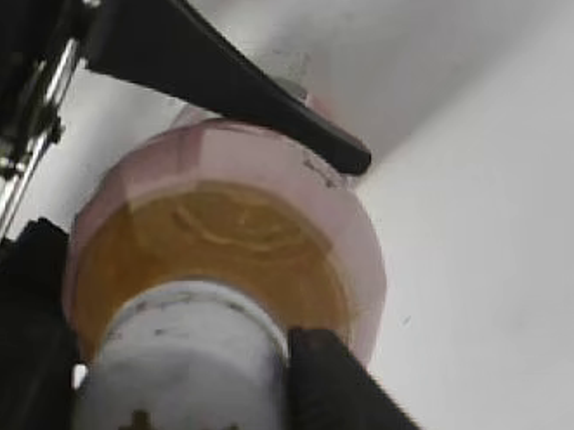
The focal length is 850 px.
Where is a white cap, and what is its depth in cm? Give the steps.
Pixel: (179, 415)
Edge pixels: (75, 415), (285, 415)
Size in the image = 285 − 75 = 210 px
True size ≈ 2.5 cm
Distance from the camera = focal length × true size ÷ size in the image = 850 × 2.5 ÷ 210 = 10.1 cm
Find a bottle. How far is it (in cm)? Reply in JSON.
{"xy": [221, 238], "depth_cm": 13.5}
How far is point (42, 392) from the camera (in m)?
0.10
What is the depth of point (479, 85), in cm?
30.2
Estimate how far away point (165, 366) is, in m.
0.10
